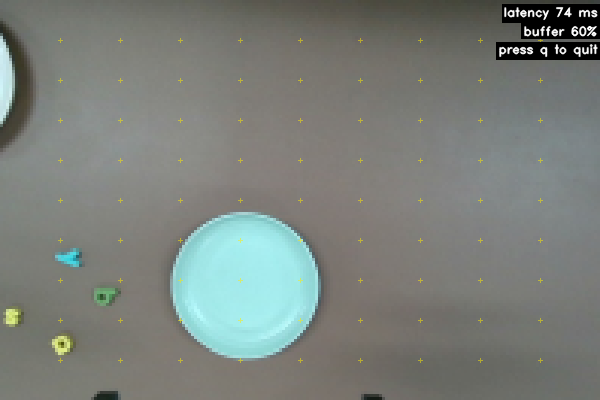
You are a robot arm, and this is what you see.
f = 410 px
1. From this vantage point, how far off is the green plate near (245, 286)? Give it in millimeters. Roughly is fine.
566 mm
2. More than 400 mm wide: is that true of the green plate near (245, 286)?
no
